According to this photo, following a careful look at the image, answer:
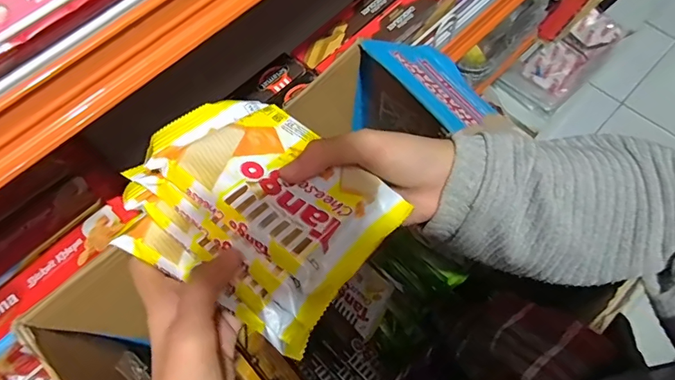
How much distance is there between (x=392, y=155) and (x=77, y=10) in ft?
0.602

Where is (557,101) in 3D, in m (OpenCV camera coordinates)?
(0.528, -0.211, 1.093)

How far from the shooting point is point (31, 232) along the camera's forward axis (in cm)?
38.6

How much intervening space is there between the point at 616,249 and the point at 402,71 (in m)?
0.205

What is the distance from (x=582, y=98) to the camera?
1283 mm

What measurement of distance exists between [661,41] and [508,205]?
4.689 ft

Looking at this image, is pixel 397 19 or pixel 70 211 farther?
pixel 397 19

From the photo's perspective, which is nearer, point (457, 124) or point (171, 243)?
point (171, 243)

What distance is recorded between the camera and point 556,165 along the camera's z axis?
0.291m

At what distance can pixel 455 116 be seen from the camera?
1.205ft

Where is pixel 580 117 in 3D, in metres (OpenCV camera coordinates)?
(0.693, -0.207, 1.302)

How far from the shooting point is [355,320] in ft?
1.919

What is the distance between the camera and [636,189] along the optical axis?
0.287 meters

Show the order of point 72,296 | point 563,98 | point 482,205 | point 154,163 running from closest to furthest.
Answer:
point 154,163
point 482,205
point 72,296
point 563,98

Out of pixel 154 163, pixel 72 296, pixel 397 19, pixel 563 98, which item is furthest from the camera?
pixel 563 98

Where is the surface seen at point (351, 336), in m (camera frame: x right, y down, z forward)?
(0.018, 0.189, 0.576)

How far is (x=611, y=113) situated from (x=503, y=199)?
1196mm

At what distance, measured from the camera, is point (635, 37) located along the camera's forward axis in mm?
1375

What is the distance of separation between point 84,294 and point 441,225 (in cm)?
27.5

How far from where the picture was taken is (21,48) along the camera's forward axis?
0.698ft

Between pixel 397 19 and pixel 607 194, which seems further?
pixel 397 19

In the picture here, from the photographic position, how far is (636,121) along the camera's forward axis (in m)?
1.241

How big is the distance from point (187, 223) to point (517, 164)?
0.673 feet
